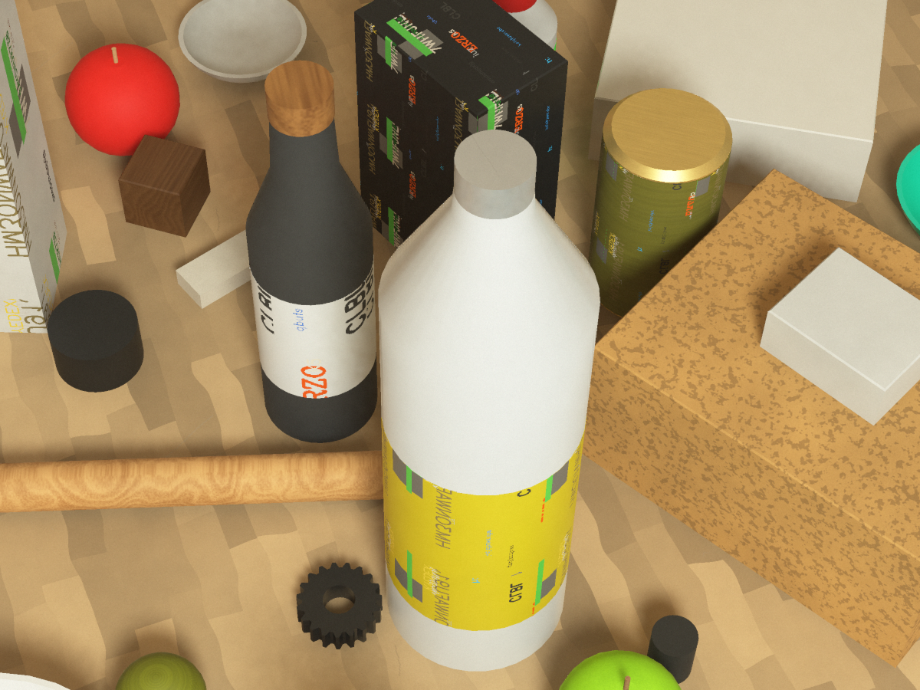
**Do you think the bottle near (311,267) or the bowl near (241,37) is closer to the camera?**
Of the bottle near (311,267) and the bowl near (241,37), the one in front from the camera's view is the bottle.

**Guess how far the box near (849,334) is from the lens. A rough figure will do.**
The box near (849,334) appears at a camera distance of 0.88 m.

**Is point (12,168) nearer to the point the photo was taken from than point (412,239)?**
No

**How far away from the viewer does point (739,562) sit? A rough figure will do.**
Looking through the camera, point (739,562) is about 0.95 m away.

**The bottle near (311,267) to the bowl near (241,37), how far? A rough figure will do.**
A straight line from the bottle near (311,267) to the bowl near (241,37) would be 0.33 m long.

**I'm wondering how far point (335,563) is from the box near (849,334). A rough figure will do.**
The Euclidean distance from the box near (849,334) to point (335,563) measures 0.27 m.

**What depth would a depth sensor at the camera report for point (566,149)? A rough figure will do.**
Point (566,149) is at a depth of 1.12 m.

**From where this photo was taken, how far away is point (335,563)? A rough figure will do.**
The picture puts point (335,563) at a depth of 0.93 m.

